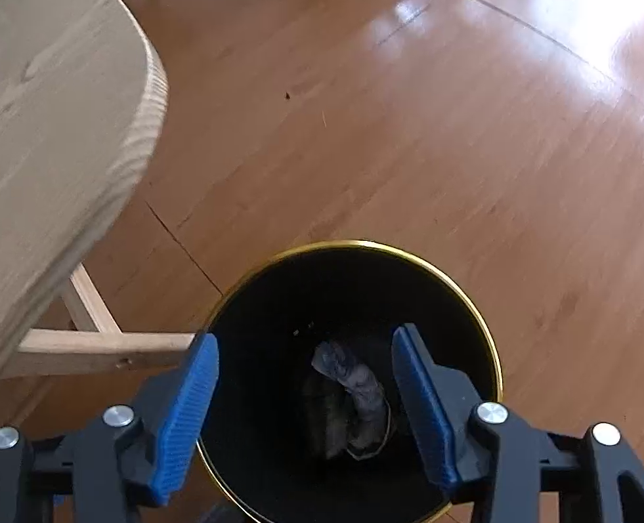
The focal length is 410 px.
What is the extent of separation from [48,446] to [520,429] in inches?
3.89

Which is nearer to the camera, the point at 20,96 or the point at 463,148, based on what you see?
the point at 20,96

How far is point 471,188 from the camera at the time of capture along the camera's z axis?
61.0cm

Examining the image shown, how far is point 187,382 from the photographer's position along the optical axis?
0.294 ft

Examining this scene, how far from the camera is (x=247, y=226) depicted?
2.144 ft

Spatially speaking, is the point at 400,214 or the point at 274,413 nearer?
the point at 274,413

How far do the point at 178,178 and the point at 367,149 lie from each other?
1.148 feet

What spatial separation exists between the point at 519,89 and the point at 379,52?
288mm

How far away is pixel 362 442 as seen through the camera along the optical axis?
18.63 inches

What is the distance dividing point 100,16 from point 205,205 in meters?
0.483

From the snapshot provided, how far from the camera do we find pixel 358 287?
40.6 centimetres

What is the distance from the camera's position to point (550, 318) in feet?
1.743

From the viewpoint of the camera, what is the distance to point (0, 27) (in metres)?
0.250

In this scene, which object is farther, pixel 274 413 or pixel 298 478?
pixel 274 413

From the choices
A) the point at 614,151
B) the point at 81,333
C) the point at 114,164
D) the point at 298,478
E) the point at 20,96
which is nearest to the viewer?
the point at 114,164

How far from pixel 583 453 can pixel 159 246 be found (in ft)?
2.296

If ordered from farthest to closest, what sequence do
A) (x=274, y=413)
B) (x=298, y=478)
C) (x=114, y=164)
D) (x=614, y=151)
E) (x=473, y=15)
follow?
(x=473, y=15), (x=614, y=151), (x=274, y=413), (x=298, y=478), (x=114, y=164)

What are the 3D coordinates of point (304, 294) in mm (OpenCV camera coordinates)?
(-17, 34, 414)

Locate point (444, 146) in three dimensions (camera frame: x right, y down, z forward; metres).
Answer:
(0.208, -0.191, 0.639)

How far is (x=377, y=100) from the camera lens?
687 mm

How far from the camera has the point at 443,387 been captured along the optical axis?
0.088 meters

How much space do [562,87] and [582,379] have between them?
21.31 inches

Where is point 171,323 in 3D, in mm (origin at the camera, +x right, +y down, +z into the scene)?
(-247, 105, 626)
